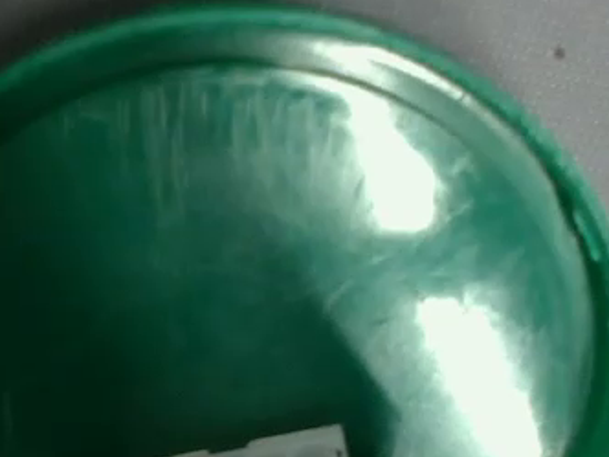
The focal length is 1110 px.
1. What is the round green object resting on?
It is resting on a grey surface.
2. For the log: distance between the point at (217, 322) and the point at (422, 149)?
I'd say 1.1 inches.
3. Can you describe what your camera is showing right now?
A close-up of a shiny, round green object with a raised rim on a grey surface, with bright reflections on it and part of a white object at the bottom edge.
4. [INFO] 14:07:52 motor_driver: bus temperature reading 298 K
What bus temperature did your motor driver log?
298 K
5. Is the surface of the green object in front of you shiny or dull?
It is shiny, with bright patches of light reflecting off it.
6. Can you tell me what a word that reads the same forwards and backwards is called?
A palindrome
